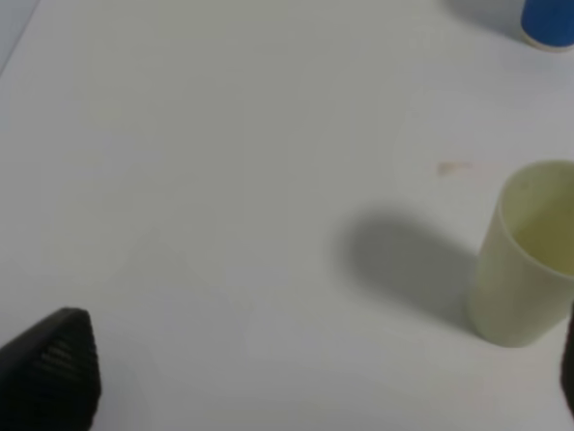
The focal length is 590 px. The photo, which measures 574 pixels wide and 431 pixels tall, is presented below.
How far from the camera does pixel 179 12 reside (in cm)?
57.2

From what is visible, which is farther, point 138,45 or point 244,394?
point 138,45

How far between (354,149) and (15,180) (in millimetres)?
252

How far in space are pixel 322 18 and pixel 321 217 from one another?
24.6 centimetres

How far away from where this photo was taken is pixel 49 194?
42.4cm

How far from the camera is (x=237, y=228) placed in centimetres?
40.5

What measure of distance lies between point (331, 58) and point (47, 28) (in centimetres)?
26.8

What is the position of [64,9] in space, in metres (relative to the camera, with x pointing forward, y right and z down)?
(0.574, -0.216, -0.201)

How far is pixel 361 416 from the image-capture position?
1.067 ft

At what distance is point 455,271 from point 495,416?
0.09m

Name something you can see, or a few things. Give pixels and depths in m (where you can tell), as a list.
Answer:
- small stain [451,168]: 0.443 m
- pale green cup [534,256]
- blue cup [559,11]: 0.500 m

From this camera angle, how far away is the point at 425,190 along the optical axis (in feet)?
1.41

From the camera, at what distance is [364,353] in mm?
349

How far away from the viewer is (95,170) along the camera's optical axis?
439 millimetres

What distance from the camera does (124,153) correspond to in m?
0.45

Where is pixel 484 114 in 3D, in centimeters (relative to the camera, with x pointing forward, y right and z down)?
(48.2, 16.1, -8.3)

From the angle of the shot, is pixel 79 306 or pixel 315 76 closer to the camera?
pixel 79 306

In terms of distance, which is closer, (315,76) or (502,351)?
(502,351)
